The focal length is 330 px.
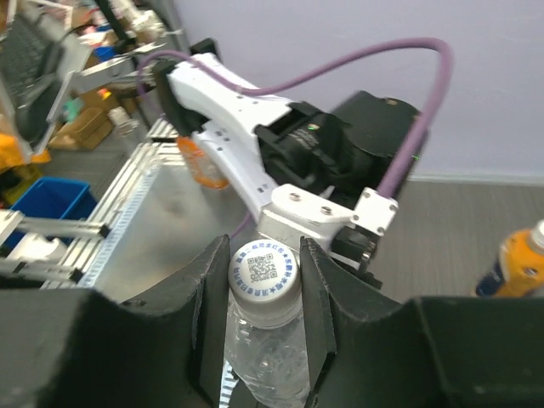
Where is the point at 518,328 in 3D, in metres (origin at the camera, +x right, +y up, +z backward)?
(0.024, -0.012, -0.032)

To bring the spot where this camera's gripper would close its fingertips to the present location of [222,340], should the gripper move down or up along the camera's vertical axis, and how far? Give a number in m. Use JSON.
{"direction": "down", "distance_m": 0.031}

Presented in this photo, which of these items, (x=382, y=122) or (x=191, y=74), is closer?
(x=382, y=122)

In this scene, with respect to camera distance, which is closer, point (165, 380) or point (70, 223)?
point (165, 380)

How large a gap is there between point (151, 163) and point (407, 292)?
0.704m

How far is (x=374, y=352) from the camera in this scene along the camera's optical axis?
0.051 m

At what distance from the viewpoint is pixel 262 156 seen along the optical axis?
1.085ft

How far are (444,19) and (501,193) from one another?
0.350 m

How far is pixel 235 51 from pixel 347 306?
2.223 ft

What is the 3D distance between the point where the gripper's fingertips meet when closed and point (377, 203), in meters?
0.059

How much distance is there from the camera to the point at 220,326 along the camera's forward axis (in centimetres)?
11.3

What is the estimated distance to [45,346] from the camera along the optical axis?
0.031m

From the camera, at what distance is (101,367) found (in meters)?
0.040

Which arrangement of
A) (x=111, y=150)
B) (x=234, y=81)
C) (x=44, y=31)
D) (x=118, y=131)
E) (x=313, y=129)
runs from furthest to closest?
(x=111, y=150) > (x=118, y=131) > (x=44, y=31) > (x=234, y=81) > (x=313, y=129)

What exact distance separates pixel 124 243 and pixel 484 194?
0.775m

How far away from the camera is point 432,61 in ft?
1.915

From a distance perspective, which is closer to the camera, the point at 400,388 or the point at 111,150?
the point at 400,388

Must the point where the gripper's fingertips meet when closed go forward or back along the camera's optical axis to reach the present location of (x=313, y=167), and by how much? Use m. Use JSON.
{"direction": "forward", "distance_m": 0.142}

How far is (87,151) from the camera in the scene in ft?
7.961

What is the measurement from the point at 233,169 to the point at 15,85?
1.349ft

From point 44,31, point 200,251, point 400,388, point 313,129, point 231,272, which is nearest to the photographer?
point 400,388

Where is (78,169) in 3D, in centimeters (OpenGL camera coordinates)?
(-135.5, 23.7, -229.8)

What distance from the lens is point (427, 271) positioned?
22.92 inches

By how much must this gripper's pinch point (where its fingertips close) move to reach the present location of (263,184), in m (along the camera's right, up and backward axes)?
(-0.012, 0.046, -0.349)

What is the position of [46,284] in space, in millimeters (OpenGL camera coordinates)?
(-495, -176, -718)

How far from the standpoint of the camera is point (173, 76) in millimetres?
406

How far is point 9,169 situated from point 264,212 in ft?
7.952
